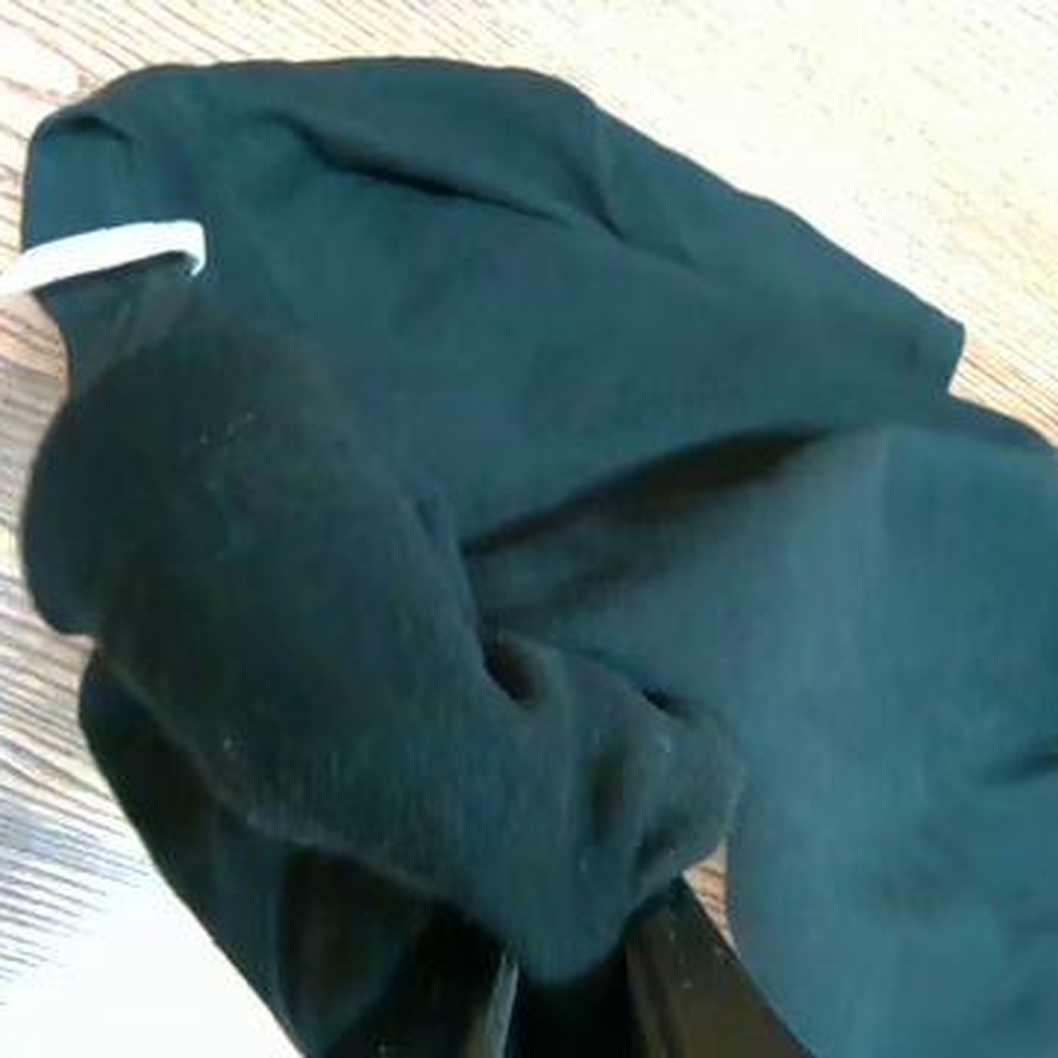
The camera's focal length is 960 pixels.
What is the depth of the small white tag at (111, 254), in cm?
25.2
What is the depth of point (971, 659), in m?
0.370
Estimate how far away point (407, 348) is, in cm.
29.1
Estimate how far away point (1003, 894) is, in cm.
37.7
